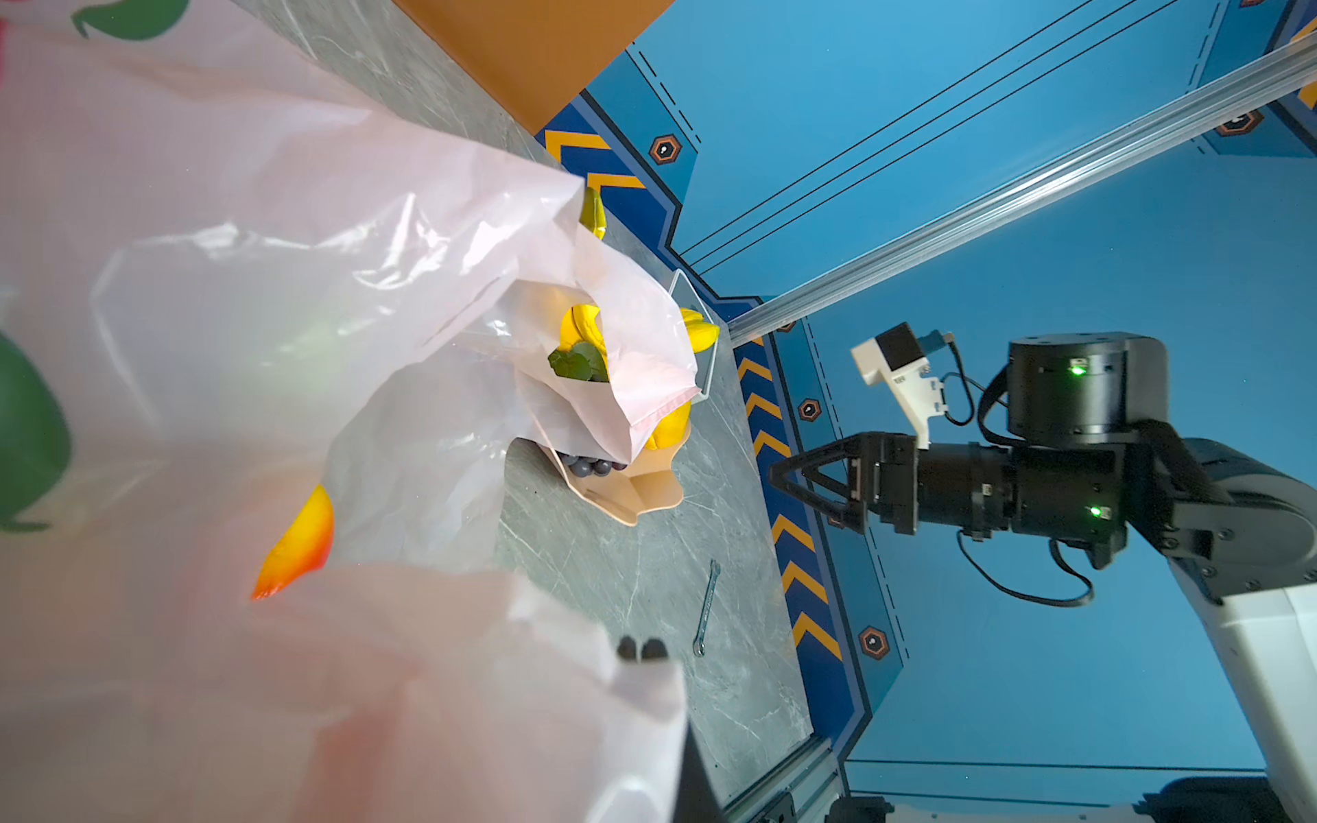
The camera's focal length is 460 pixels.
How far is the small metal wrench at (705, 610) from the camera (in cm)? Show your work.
Actual size ≈ 12.1 cm
Opposite edges: (697, 656), (715, 559)
Size in pixels = sqrt((715 - 697)^2 + (656 - 559)^2) = 99 px
Depth = focal length * actual size / size in pixels = 460 * 12.1 / 99 = 56.2 cm
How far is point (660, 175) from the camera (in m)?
0.698
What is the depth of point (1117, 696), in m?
0.573
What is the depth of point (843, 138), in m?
0.669
